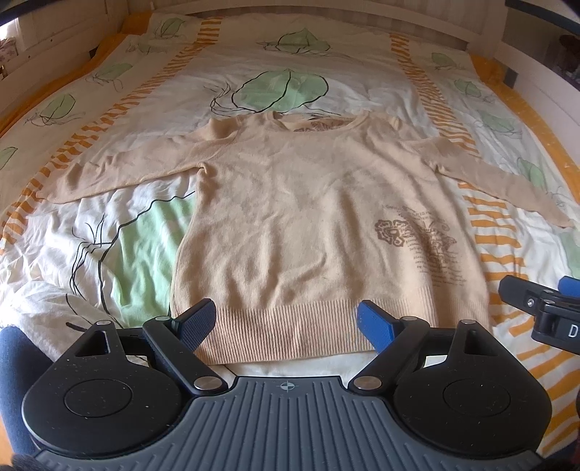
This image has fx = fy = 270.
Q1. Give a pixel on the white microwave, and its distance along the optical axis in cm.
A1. Not visible

